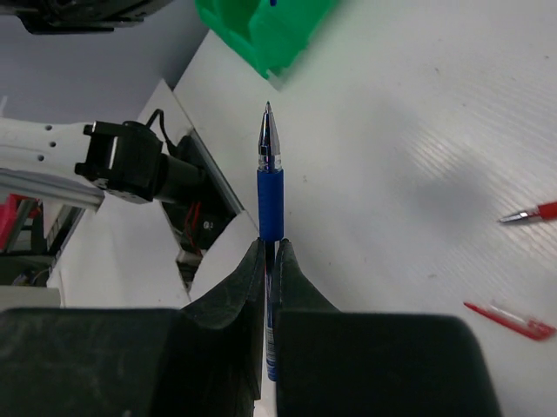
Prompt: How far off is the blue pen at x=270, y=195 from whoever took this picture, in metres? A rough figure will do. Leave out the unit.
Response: 0.13

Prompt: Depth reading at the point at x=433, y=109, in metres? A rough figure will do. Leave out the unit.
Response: 0.29

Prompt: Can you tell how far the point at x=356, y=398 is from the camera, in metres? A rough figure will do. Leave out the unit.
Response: 0.03

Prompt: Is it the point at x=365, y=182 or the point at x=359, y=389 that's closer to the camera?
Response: point at x=359, y=389

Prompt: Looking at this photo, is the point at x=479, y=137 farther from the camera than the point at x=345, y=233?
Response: nope

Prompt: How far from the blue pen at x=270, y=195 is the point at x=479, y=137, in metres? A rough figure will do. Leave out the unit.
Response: 0.21

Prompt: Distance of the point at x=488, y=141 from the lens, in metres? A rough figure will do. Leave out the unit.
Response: 0.25

